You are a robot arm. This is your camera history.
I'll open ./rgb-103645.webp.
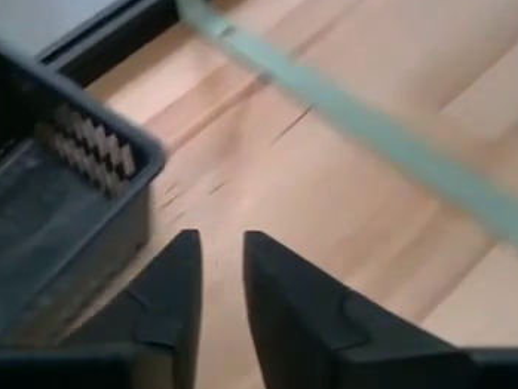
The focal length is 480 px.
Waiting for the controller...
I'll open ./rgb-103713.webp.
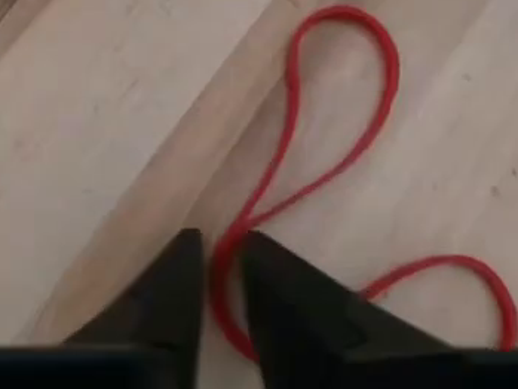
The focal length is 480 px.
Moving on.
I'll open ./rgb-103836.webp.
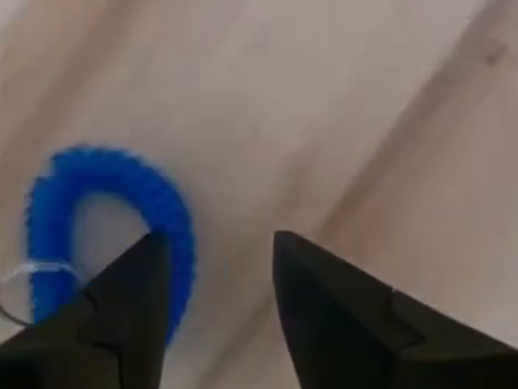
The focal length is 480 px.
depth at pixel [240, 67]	117 mm.
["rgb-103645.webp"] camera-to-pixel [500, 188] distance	193 mm.
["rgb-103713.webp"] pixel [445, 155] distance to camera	116 mm.
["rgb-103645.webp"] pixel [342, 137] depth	211 mm.
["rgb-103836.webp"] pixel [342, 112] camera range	122 mm.
